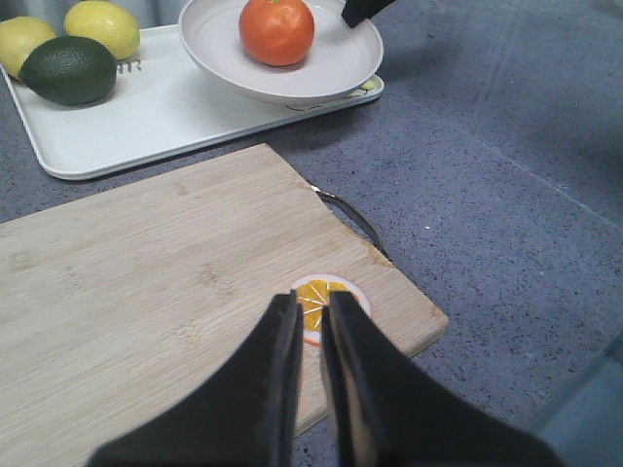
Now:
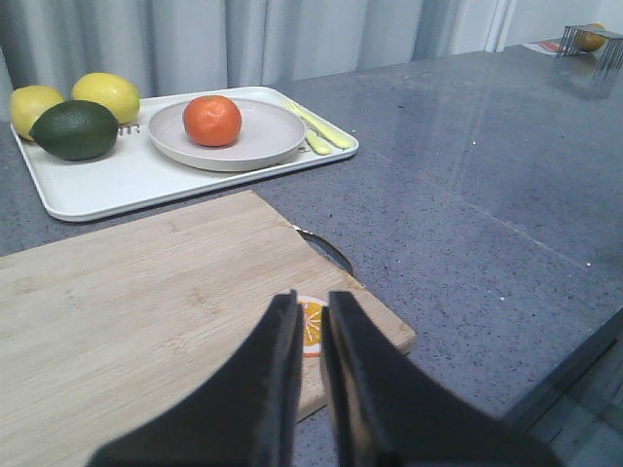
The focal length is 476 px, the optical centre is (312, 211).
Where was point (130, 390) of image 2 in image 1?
[140, 387]
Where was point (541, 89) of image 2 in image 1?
[586, 14]
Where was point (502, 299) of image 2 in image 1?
[542, 273]
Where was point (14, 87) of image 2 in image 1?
[1, 17]
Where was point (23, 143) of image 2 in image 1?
[14, 85]
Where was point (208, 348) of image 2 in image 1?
[223, 337]
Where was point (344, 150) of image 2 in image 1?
[367, 91]
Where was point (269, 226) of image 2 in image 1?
[286, 187]
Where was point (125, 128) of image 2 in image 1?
[125, 65]
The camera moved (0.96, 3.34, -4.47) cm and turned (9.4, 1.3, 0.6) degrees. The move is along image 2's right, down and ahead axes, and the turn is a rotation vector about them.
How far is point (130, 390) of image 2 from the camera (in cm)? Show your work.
Match in image 1: (140, 387)
Lens distortion: small
With the camera's turn undone = (140, 387) rotated by (-9.4, -1.3, -0.6) degrees = (116, 487)
Parallax in y = 487 − 390 = 97 px
Pixels from centre = 487 − 211 = 276 px
Depth = (focal length × move down − pixels from centre × move ahead) ÷ parallax = (476 × 3.34 − 276 × (-4.47)) ÷ 97 = (1589.84 − (-1233.72)) ÷ 97 = 2823.56 ÷ 97 = 29.1 cm
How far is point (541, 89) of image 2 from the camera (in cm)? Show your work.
Match in image 1: (586, 14)
Lens distortion: small
With the camera's turn undone = (586, 14) rotated by (-9.4, -1.3, -0.6) degrees = (557, 100)
Parallax in x = 557 − 541 = 16 px
Pixels from centre = 557 − 312 = 245 px
Depth = (focal length × move right − pixels from centre × move ahead) ÷ parallax = (476 × 0.96 − 245 × (-4.47)) ÷ 16 = (456.96 − (-1095.15)) ÷ 16 = 1552.11 ÷ 16 = 97.0 cm
